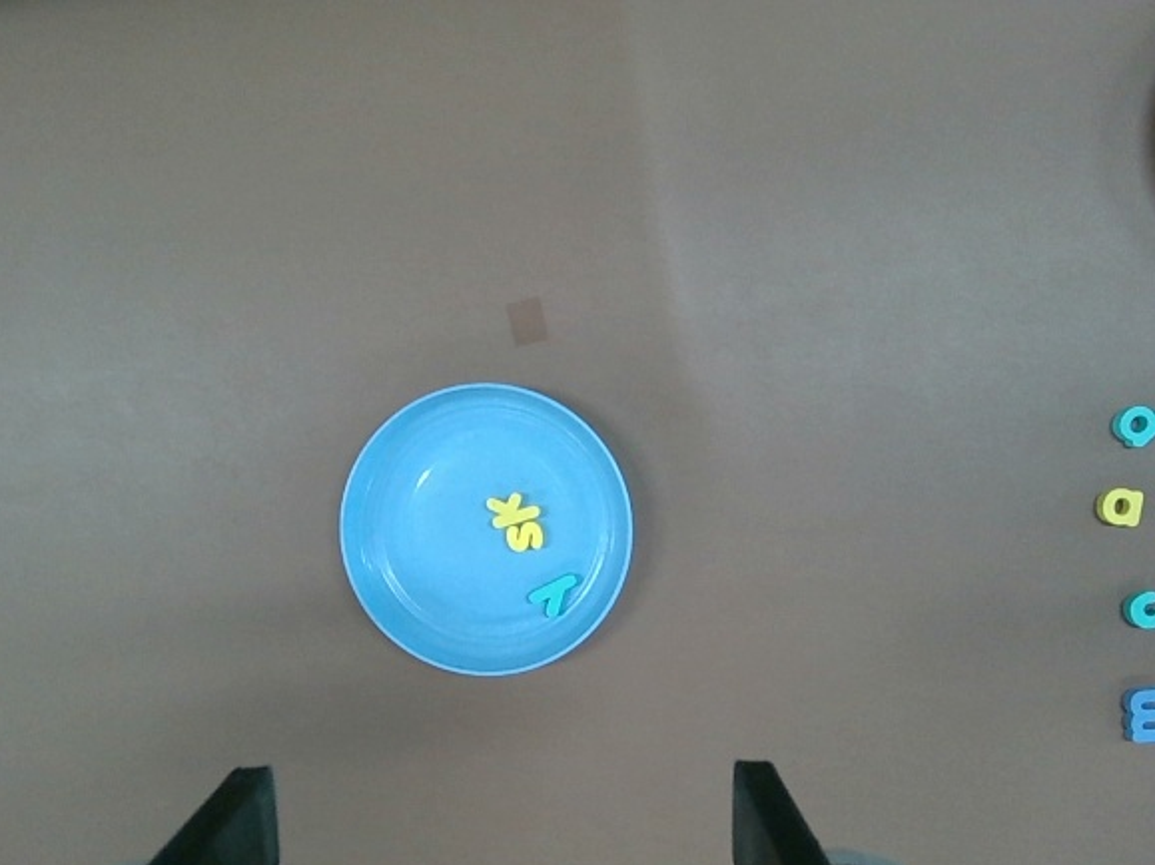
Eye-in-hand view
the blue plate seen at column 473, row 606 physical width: 19.8cm
